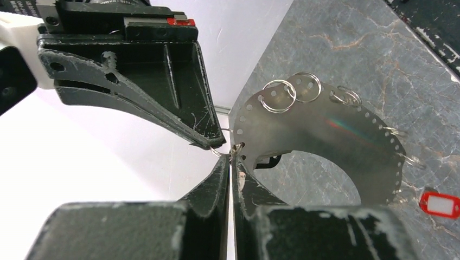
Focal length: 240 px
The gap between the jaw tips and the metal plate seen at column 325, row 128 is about 69 mm.
